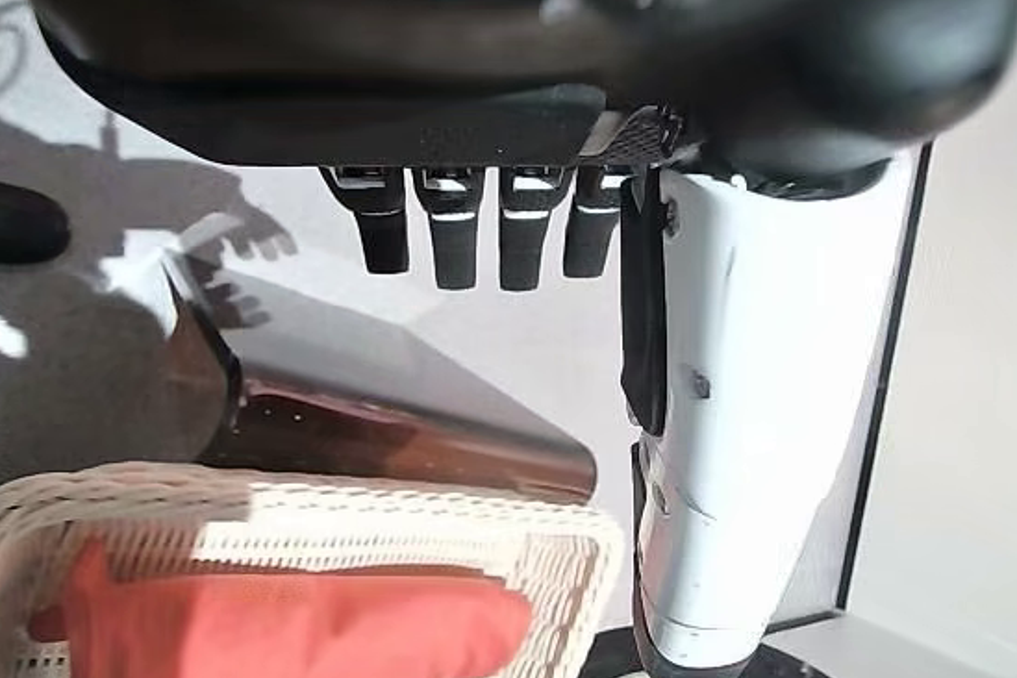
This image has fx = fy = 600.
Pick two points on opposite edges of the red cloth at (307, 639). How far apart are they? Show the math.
Physical size ~ 24.7 cm
Edge pixels: (71, 658), (529, 622)
Apparent size = sqrt((529 - 71)**2 + (658 - 622)**2) = 459 px
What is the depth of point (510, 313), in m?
0.828
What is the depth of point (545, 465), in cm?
43.5
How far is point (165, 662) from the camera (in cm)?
25.3
